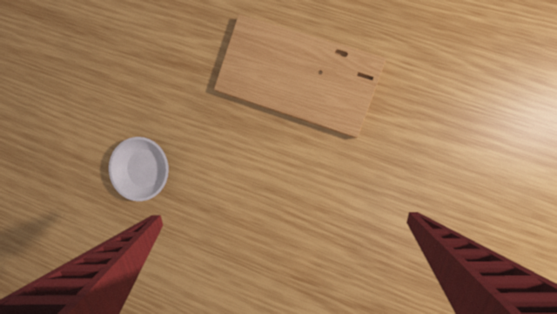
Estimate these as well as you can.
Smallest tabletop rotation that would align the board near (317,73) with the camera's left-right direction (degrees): 19
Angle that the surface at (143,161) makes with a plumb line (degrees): 90
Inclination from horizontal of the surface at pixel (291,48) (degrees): 0
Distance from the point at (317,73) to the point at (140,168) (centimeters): 24.9
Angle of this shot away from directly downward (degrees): 7
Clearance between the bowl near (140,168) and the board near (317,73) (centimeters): 9.5
